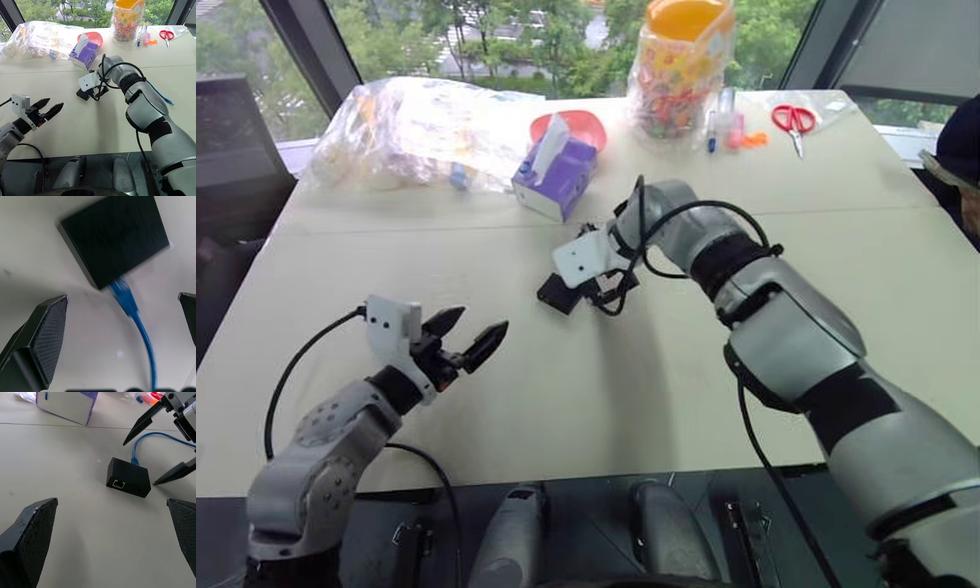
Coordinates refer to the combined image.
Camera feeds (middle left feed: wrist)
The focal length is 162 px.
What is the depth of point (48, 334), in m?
0.07
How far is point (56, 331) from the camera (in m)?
0.08
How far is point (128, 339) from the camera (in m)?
0.12
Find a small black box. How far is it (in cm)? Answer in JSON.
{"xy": [114, 237], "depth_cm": 8.7}
